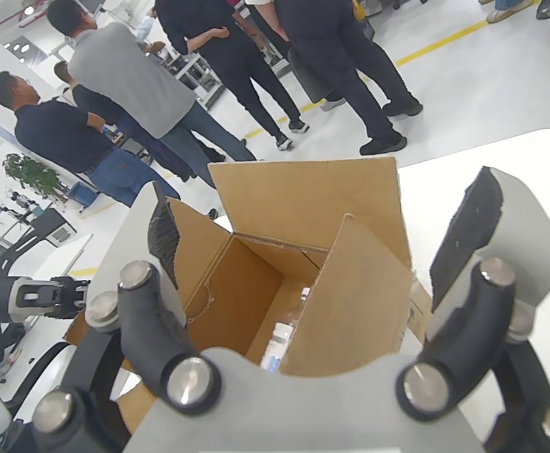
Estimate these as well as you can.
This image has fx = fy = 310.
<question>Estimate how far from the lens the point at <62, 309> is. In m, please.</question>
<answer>0.42 metres</answer>
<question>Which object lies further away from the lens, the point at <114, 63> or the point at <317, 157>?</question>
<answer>the point at <317, 157></answer>
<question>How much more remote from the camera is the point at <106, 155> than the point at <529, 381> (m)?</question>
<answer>2.06 metres</answer>
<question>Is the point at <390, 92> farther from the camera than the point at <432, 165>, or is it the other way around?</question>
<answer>the point at <390, 92></answer>
